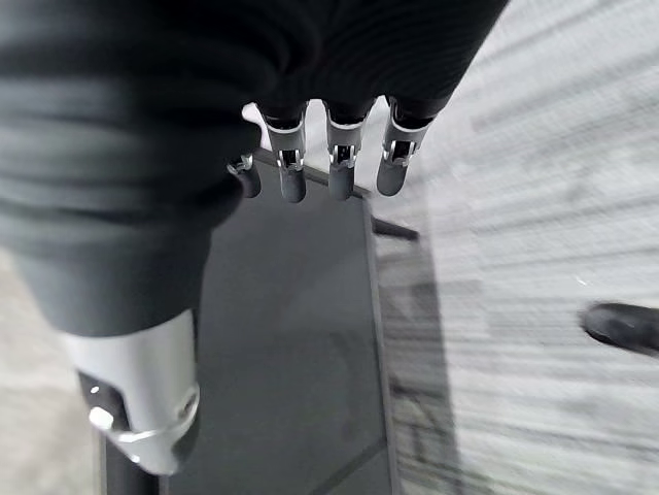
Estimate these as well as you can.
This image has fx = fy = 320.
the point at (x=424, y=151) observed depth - 74 cm
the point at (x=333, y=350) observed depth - 43 cm
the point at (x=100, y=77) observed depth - 5 cm
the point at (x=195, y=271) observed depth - 8 cm
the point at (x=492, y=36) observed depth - 65 cm
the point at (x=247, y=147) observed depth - 8 cm
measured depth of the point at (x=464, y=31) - 7 cm
